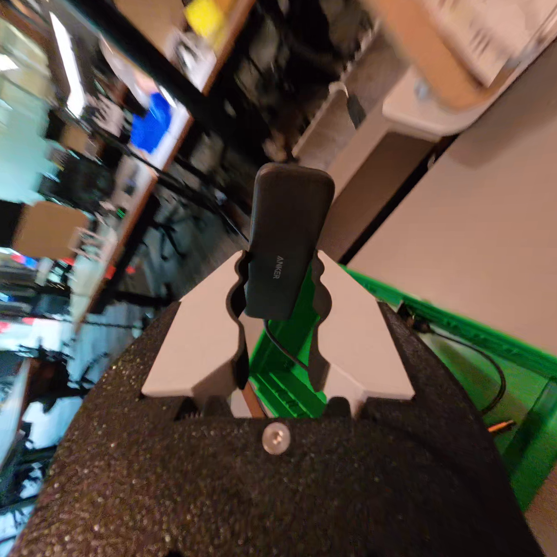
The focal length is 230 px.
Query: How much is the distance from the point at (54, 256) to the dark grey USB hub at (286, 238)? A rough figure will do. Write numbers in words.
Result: seventy inches
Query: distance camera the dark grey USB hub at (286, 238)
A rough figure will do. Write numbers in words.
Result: five inches
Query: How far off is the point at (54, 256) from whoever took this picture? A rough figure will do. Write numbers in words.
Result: fifty-three inches
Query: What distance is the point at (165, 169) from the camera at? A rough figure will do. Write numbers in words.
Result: forty-nine inches
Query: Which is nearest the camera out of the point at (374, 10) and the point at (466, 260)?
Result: the point at (374, 10)
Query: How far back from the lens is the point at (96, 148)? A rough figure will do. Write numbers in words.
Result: one hundred ten inches
